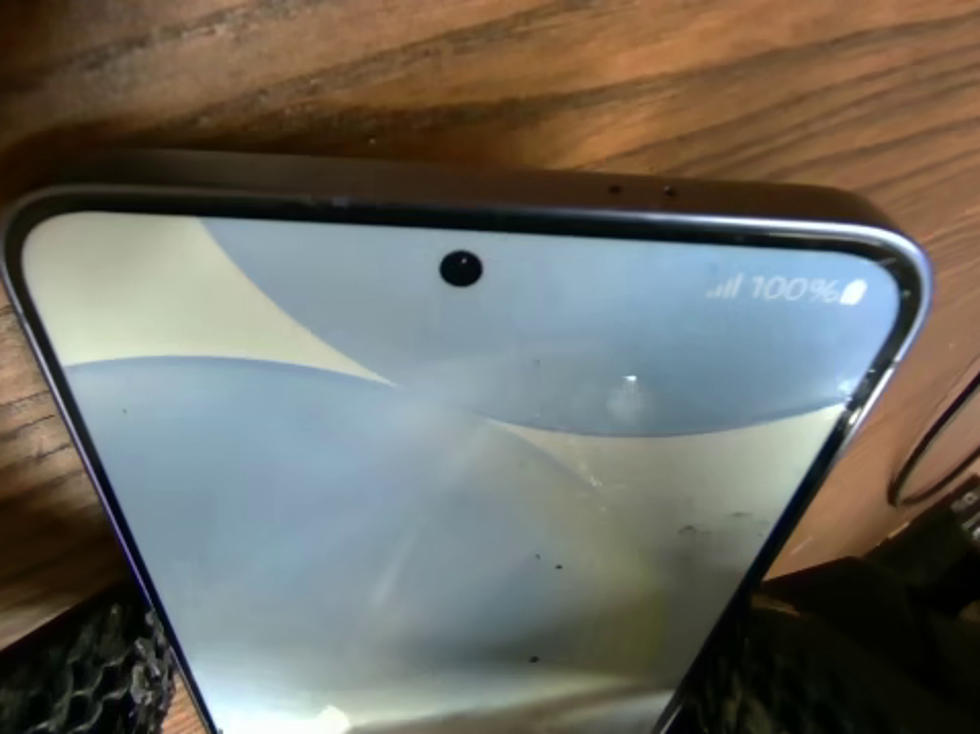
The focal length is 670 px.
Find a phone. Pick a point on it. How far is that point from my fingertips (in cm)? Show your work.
Where the fingertips would meet: pixel (436, 605), depth ~ 9.5 cm
Phone: pixel (467, 399), depth ~ 6.4 cm
Ahead = object depth - fingertip depth = 6.4 - 9.5 = -3.1 cm
Right of the fingertips ~ 0.3 cm
Down from the fingertips ~ -3.1 cm
Straight-line distance = sqrt(ahead**2 + right**2 + down**2) = sqrt((-3.1)**2 + 0.3**2 + (-3.1)**2) = 4.4 cm
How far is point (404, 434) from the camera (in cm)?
6.6
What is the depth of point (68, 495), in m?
0.079
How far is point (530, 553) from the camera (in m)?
0.077
